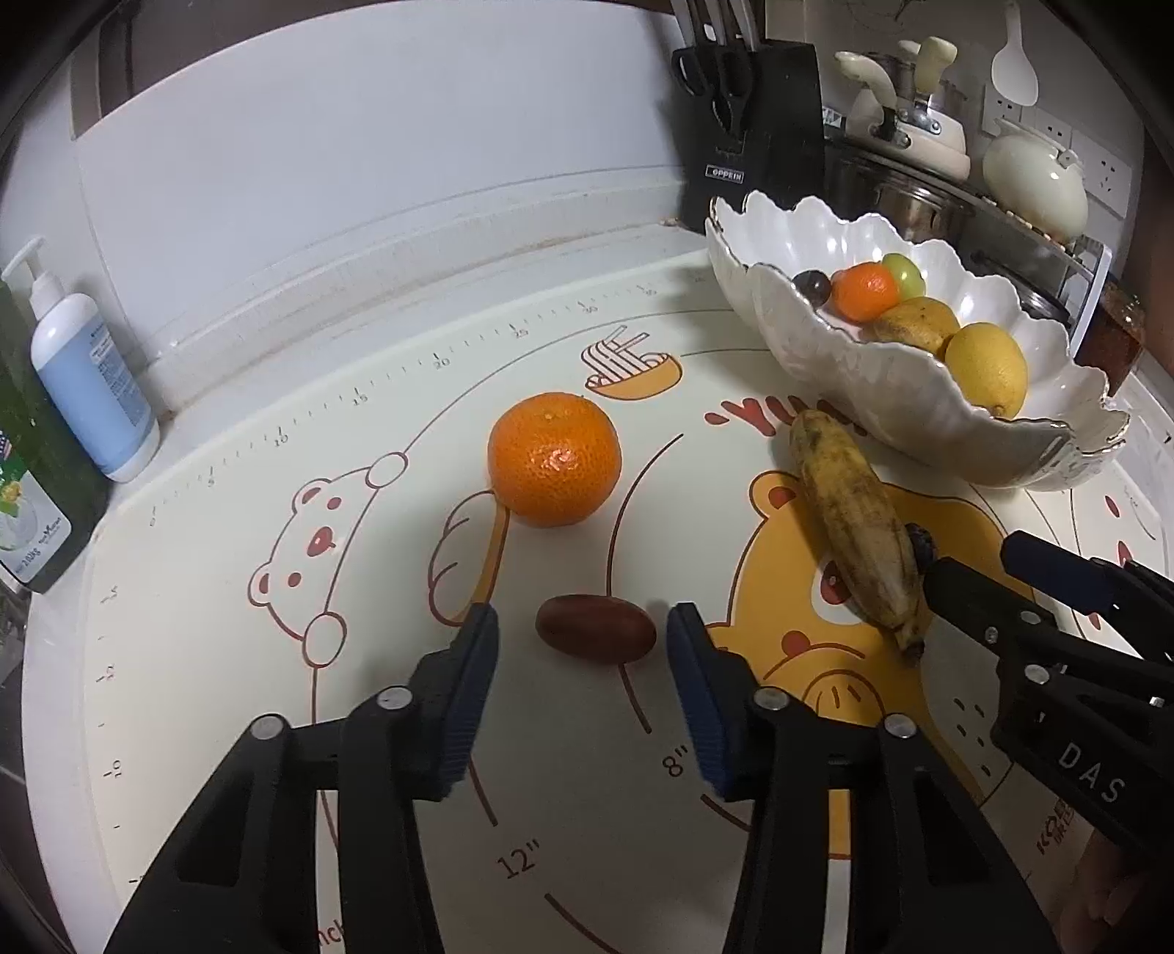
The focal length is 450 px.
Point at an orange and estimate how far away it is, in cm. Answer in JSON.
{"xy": [555, 459], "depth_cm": 13.8}
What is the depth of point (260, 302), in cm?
24.0
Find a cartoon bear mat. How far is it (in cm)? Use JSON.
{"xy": [294, 661], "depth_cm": 12.4}
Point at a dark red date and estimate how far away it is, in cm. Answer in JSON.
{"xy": [595, 630], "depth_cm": 11.9}
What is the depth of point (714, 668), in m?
0.086
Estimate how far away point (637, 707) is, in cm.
11.7
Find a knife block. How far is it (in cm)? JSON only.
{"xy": [749, 133], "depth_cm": 28.0}
